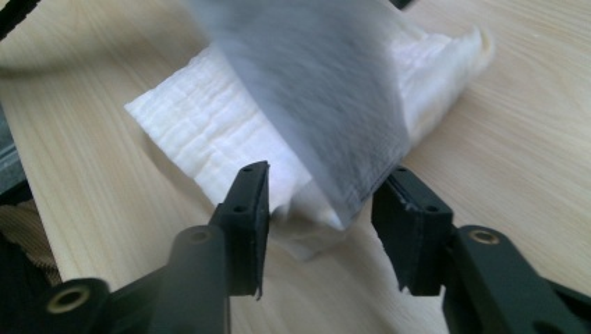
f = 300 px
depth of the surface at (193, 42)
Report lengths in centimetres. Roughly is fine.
22 cm

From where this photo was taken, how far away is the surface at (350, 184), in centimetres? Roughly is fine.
10 cm

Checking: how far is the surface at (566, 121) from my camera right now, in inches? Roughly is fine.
6 in

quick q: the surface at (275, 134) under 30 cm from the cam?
Yes

